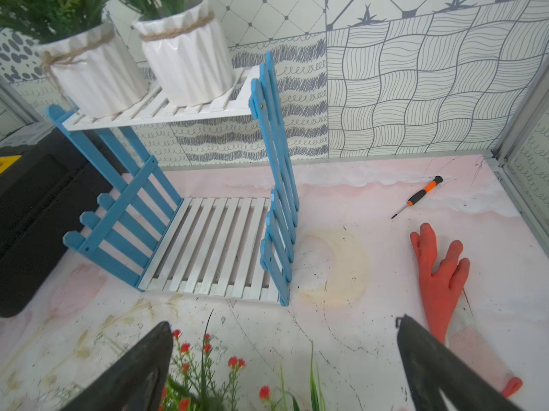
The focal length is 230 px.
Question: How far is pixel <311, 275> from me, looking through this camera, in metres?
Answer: approximately 0.410 metres

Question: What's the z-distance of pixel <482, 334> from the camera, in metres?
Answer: approximately 0.309 metres

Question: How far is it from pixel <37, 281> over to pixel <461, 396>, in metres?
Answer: approximately 0.712 metres

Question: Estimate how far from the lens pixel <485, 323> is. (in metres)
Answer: approximately 0.315 metres

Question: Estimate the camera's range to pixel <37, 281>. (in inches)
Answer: approximately 19.9 inches

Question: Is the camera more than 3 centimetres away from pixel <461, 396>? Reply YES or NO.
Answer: YES

